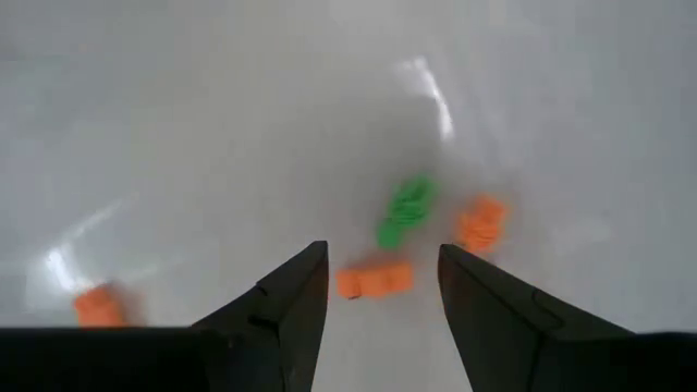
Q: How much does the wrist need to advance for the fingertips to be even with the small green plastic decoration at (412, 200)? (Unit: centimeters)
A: about 5.1 centimeters
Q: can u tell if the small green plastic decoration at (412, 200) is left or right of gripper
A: right
